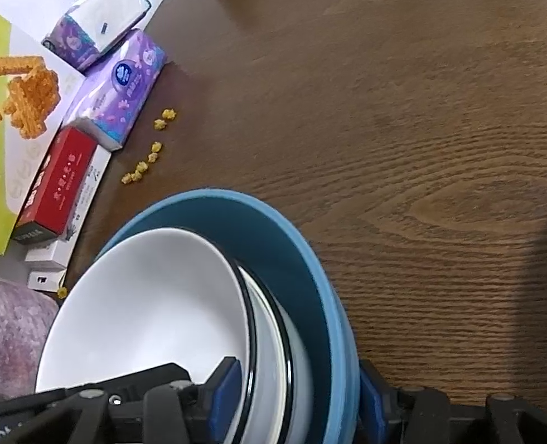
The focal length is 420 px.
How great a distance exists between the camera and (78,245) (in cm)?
38.3

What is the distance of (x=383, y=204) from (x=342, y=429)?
0.495 feet

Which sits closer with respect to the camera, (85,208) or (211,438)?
(211,438)

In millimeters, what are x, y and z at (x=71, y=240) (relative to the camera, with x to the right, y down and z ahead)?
(-200, 14, 377)

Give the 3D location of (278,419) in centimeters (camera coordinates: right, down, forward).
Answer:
(0.1, 5.8, 11.3)

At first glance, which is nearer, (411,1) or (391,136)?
(391,136)

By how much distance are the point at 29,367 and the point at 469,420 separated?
1.121 ft

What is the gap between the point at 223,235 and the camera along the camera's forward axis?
16.0 cm

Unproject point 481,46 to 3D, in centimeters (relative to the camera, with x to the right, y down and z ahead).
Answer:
(13.9, -12.5, 24.1)

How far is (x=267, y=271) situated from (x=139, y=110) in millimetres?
346

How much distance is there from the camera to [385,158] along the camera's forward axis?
0.239 meters

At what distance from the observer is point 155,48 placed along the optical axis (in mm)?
448

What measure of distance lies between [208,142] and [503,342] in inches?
10.43

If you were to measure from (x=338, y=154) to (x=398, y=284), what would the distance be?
0.098m

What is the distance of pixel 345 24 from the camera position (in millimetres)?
324

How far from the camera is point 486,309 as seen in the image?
170 millimetres

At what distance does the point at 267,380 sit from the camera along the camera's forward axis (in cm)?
11.5

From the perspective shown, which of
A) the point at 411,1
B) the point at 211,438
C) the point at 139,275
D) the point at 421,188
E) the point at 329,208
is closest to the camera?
the point at 211,438

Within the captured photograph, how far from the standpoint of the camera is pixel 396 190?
0.739 ft

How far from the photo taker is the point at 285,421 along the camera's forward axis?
112 mm

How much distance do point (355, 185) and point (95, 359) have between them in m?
0.169

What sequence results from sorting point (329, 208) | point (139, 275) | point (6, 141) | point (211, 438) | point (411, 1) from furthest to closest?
point (6, 141)
point (411, 1)
point (329, 208)
point (139, 275)
point (211, 438)

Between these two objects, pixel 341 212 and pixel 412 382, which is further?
pixel 341 212
